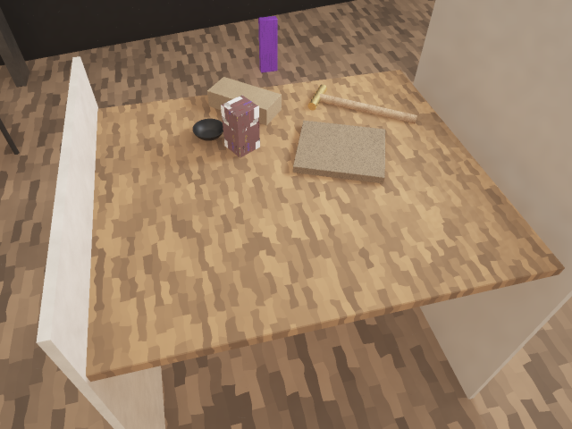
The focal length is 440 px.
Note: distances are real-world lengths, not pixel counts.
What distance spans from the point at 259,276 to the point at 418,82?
39.58 inches

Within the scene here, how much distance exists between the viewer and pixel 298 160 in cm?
115.0

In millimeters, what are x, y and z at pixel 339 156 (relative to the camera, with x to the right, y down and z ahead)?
(141, -153, 1162)

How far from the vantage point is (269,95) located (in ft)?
4.238

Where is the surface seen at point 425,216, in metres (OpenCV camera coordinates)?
(0.336, 0.005, 1.056)

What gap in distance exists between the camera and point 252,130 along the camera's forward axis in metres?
1.155

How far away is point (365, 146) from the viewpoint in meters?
1.195

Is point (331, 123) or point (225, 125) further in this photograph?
point (331, 123)

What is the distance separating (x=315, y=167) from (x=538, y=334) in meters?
1.293

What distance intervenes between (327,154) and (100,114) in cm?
69.7

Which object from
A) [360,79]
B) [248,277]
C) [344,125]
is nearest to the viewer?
[248,277]

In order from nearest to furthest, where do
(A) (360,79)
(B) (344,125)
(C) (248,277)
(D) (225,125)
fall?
1. (C) (248,277)
2. (D) (225,125)
3. (B) (344,125)
4. (A) (360,79)

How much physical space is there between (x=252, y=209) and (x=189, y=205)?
0.514 feet

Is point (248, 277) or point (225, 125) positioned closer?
point (248, 277)

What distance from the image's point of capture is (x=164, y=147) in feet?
3.967

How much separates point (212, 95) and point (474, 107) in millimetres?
770

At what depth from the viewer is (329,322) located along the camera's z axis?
2.851 feet

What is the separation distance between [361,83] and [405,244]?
672 millimetres

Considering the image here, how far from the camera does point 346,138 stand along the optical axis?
1.214m

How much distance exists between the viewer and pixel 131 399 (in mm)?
1095

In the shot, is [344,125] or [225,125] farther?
[344,125]

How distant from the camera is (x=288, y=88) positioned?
4.646 ft

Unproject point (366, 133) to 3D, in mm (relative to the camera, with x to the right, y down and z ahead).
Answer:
(227, -228, 1232)
